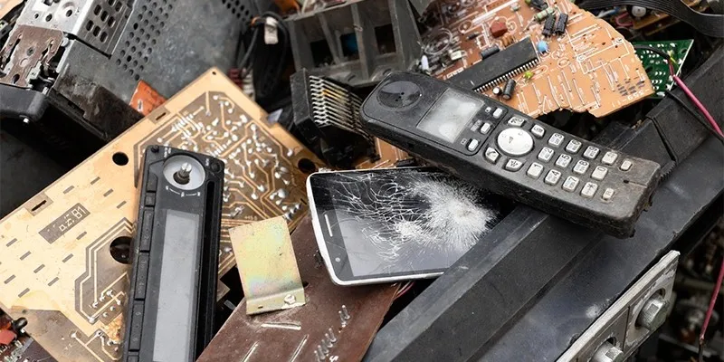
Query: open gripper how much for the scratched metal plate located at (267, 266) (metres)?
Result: Around 0.032 m
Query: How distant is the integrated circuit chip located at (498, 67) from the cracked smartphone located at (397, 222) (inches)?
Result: Around 5.5 in
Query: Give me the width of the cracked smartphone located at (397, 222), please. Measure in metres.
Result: Around 0.060 m
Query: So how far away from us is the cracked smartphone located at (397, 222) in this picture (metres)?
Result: Around 0.670 m
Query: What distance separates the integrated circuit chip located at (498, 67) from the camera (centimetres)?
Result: Around 75.2 cm
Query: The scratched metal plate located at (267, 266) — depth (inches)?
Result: Around 26.1 in
